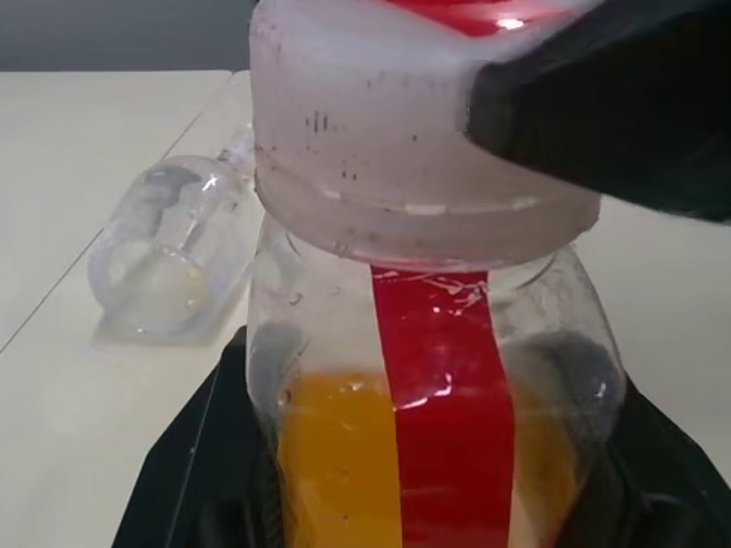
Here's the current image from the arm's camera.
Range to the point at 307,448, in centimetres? 6.0 centimetres
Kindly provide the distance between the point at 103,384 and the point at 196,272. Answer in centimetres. 7.6 centimetres
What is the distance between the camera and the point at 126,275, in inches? 11.6 inches
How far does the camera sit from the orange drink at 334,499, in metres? 0.061 metres
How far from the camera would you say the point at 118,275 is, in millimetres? 294 millimetres
